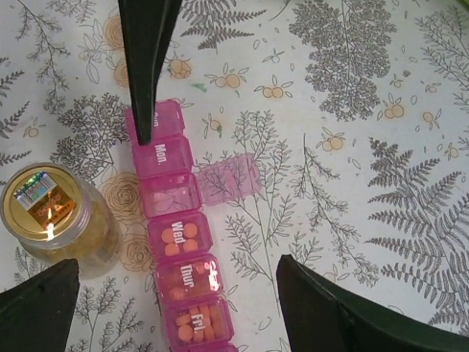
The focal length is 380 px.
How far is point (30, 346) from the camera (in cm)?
10.3
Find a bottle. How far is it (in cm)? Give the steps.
Location: (58, 216)
Endpoints: (37, 258), (88, 184)
Size in pixels = sqrt((88 - 37)^2 + (258 - 184)^2) = 90 px
Actual size: about 4.4 cm
Distance = focal length * actual size / size in pixels = 380 * 4.4 / 90 = 18.6 cm
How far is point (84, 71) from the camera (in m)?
0.302
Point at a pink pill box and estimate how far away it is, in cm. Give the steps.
Location: (201, 323)
Endpoints: (167, 331), (230, 317)
Size in pixels = sqrt((230 - 167)^2 + (331 - 317)^2) = 65 px
Actual size: about 4.0 cm
Distance = focal length * actual size / size in pixels = 380 * 4.0 / 65 = 23.4 cm
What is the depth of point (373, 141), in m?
0.288
